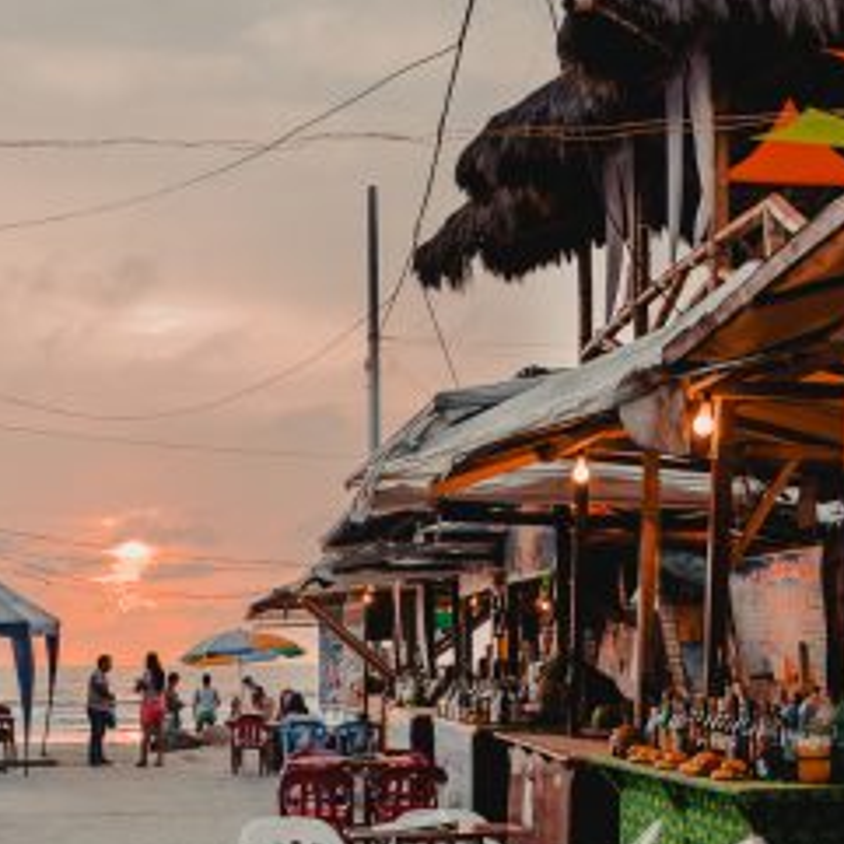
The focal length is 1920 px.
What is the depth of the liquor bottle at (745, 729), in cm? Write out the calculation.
Edges: (744, 694), (744, 762)
Physical size ≈ 31.7 cm
Size in the image = 762 - 694 = 68 px
Depth = focal length · physical size / size in the image = 1920 · 31.7 / 68 = 895.1 cm
